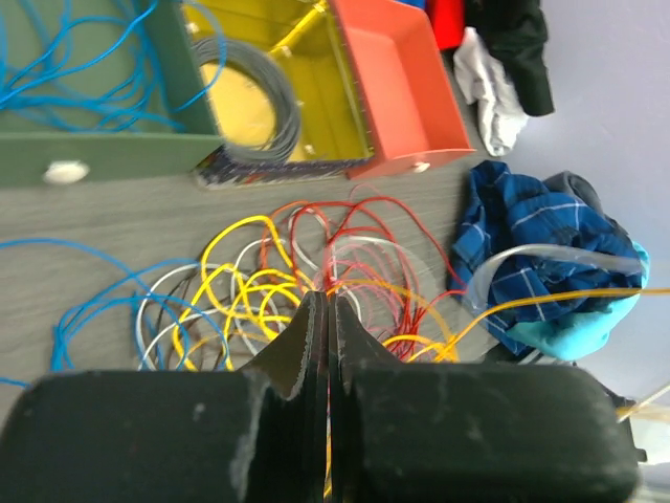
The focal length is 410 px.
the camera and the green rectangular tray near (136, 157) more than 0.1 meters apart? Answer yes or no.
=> Yes
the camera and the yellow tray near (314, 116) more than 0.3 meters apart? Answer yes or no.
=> Yes
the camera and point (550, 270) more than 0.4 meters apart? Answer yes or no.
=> Yes
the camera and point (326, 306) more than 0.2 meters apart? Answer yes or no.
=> No
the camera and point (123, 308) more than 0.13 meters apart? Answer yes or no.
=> Yes
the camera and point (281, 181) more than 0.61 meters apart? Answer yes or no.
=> No
